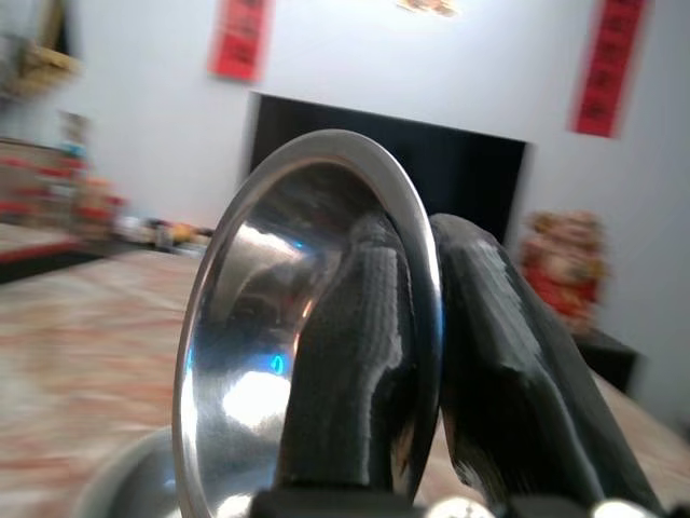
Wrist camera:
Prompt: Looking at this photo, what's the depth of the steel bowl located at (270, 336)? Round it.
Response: 0.17 m.

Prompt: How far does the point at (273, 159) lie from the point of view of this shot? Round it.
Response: 0.15 m.

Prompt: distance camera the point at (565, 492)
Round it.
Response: 0.06 m.

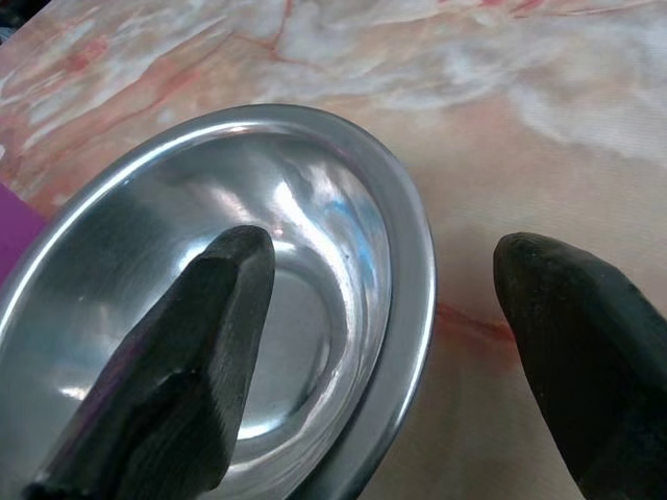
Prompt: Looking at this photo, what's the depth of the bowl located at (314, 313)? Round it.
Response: 0.13 m.

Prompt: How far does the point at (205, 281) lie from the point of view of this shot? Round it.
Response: 0.07 m.

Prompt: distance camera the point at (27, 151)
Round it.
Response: 0.29 m.

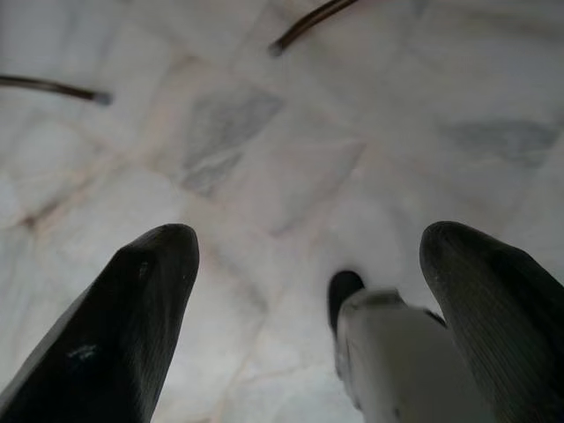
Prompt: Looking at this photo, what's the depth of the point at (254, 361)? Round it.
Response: 0.66 m.

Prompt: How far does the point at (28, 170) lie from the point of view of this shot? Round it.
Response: 0.80 m.

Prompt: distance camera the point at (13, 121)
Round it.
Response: 0.83 m.

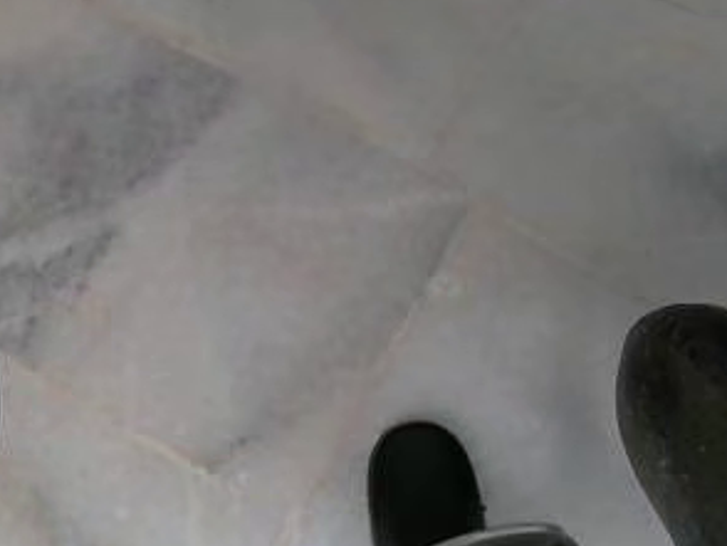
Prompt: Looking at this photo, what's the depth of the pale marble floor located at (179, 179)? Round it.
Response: 0.69 m.

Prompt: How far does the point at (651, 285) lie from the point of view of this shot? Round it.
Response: 0.68 m.

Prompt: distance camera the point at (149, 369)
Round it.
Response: 0.67 m.

